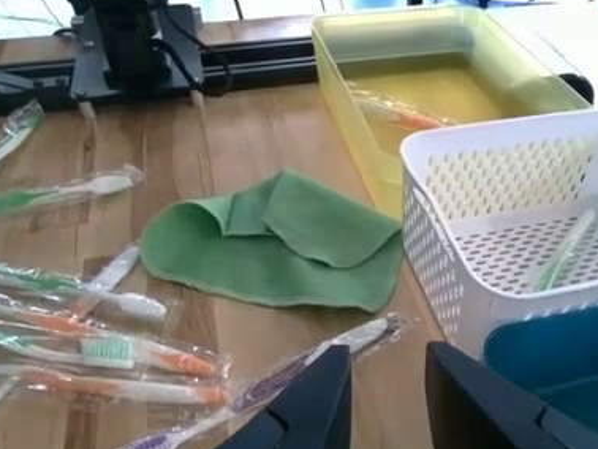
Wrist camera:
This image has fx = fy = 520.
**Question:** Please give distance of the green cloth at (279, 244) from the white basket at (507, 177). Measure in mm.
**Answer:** Approximately 173 mm

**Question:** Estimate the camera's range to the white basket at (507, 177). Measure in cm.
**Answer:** Approximately 37.5 cm

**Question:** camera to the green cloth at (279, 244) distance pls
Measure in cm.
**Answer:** Approximately 37.4 cm

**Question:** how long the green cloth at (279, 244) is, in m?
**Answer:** Approximately 0.172 m

